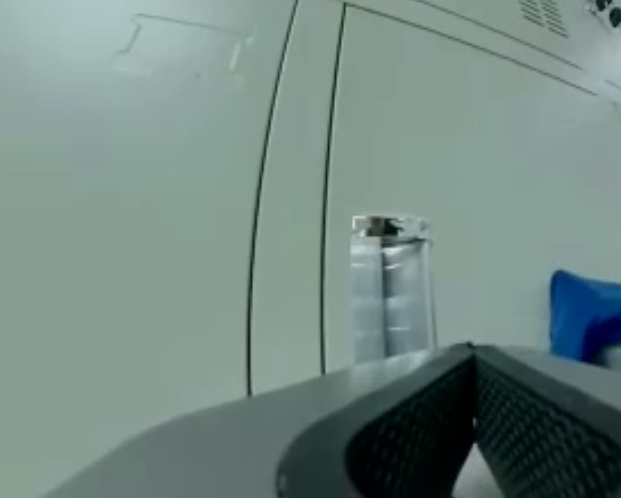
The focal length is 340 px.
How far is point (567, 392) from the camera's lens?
0.066m

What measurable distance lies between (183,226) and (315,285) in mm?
63

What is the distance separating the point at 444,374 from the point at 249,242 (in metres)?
0.102

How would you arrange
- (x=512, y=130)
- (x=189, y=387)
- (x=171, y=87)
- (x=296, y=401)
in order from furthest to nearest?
(x=512, y=130)
(x=171, y=87)
(x=189, y=387)
(x=296, y=401)

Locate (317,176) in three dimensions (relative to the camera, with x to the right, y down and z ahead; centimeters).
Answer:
(0.2, -3.6, 17.5)

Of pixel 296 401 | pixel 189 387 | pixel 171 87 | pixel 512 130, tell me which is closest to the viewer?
pixel 296 401

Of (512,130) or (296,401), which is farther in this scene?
(512,130)

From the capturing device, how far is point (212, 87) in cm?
17.6

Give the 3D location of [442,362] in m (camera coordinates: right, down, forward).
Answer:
(0.038, 0.037, 0.102)

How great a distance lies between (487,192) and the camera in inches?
7.41

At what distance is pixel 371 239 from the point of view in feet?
0.568

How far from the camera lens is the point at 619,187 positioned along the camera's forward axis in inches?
8.27

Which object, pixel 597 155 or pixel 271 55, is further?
pixel 597 155

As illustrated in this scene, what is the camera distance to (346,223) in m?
0.173

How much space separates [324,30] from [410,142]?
0.090m

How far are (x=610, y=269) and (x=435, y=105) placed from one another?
183 millimetres

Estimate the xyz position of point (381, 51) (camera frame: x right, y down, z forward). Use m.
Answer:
(0.037, -0.126, 0.197)

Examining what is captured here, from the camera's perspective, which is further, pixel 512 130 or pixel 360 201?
pixel 512 130

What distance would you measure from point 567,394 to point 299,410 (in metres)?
0.063

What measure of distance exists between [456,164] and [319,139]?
82mm

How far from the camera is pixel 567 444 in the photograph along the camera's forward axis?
0.058m

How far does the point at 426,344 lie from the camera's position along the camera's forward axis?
0.545ft

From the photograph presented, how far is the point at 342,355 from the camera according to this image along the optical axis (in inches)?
6.36
